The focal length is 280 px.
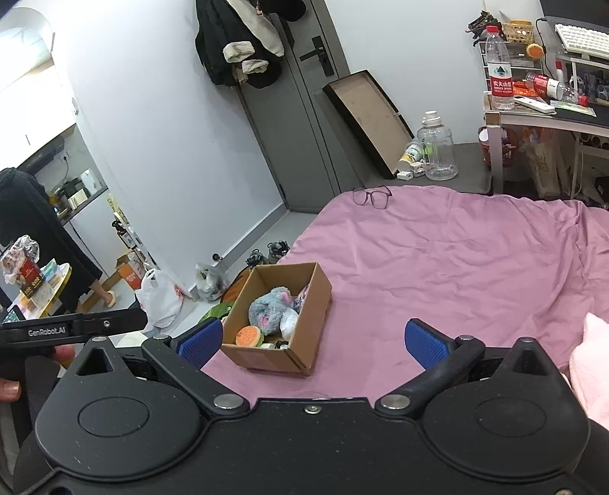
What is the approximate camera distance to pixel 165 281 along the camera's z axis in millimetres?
1494

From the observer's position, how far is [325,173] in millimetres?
1654

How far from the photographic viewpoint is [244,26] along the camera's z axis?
1.030 metres

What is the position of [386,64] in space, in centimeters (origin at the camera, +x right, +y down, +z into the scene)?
(32.1, -80.9, 101.7)

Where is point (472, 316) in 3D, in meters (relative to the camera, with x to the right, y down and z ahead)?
(0.272, 0.112, 0.422)

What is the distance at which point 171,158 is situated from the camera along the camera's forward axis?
135.8 centimetres

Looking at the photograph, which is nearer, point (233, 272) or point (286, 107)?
point (286, 107)

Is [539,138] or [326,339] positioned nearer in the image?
[326,339]

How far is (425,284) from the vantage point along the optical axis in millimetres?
528

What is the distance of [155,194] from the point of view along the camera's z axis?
52.29 inches

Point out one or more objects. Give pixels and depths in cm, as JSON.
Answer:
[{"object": "grey plush", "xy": [268, 308], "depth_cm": 54.9}]

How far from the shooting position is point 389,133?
106.4cm

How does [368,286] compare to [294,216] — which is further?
[294,216]

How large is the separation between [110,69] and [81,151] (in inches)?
67.25

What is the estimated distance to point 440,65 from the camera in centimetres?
88.5

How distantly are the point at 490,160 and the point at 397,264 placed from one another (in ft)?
1.879

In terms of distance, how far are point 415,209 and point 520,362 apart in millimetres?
709

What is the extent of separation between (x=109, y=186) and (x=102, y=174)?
7.8 centimetres
